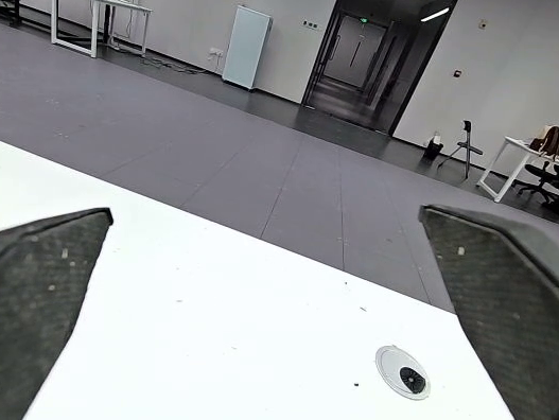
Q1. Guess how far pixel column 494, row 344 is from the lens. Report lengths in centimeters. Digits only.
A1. 7

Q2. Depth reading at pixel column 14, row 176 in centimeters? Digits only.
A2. 45

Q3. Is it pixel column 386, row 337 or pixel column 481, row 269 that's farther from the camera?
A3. pixel column 386, row 337

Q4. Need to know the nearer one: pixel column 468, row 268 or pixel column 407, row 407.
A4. pixel column 468, row 268

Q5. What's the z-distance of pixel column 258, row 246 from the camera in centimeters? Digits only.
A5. 47

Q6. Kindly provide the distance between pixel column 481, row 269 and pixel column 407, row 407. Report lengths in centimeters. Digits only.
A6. 32

